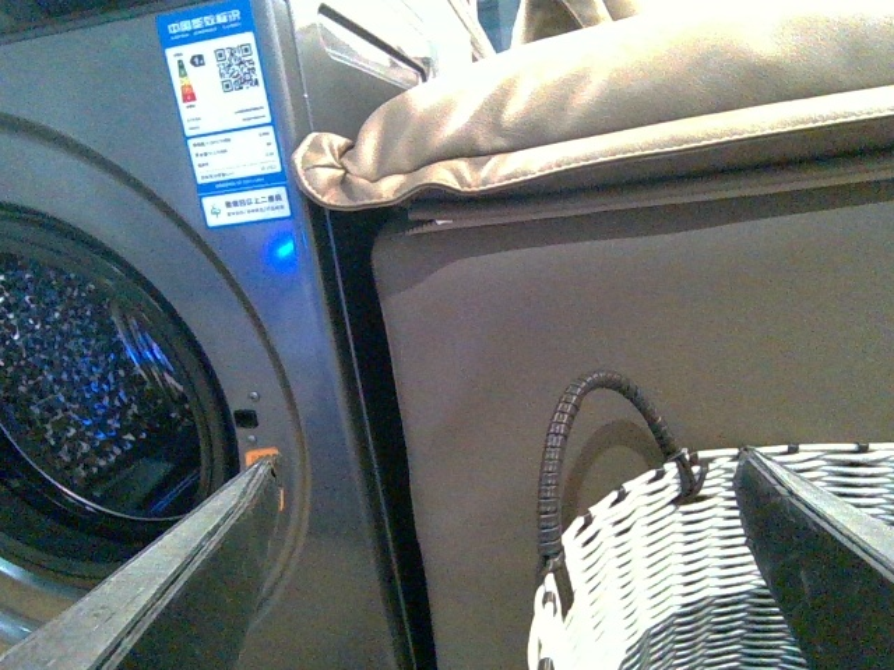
What side-to-side motion aligns the claw with the white basket at (x=671, y=572)?
Options: right: 146 millimeters | left: 146 millimeters
right: 146 millimeters
how far till the fingertips are even with the white basket at (x=671, y=572)
Options: 307 millimeters | 536 millimeters | 175 millimeters | 100 millimeters
175 millimeters
wrist camera vertical offset from the tool axis to the white basket at (x=671, y=572)
Options: down: 260 millimeters | up: 260 millimeters
down: 260 millimeters
